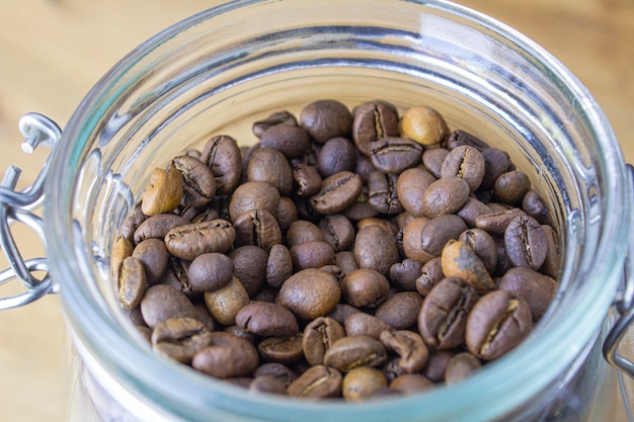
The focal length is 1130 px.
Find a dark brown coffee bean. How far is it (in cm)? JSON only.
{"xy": [447, 313], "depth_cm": 17.9}
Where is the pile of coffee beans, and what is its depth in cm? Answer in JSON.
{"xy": [339, 254], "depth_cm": 20.8}
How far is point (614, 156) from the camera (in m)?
0.183
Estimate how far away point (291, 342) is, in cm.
18.6
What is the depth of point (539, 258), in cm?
19.3
